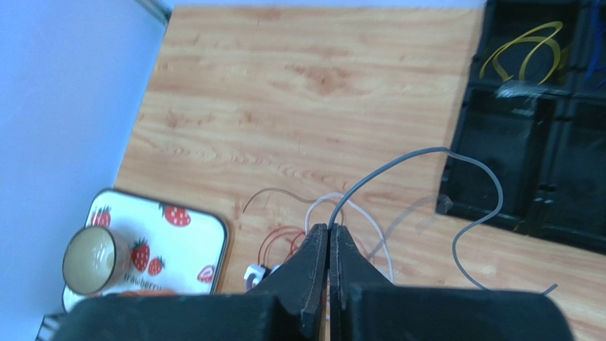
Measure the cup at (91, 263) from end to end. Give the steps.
True span ≈ 13.4 cm
Edge pixels: (71, 290), (116, 233)
Apparent span = √((116 - 71)² + (290 - 233)²) = 73 px
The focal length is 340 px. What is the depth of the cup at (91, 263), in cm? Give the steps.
Distance = focal length · true span / apparent span = 340 · 13.4 / 73 = 62.4 cm
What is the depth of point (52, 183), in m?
0.68
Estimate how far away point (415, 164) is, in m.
0.54
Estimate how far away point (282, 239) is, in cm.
58.9
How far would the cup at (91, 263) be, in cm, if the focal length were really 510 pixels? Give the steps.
Distance = focal length · true span / apparent span = 510 · 13.4 / 73 = 93.6 cm
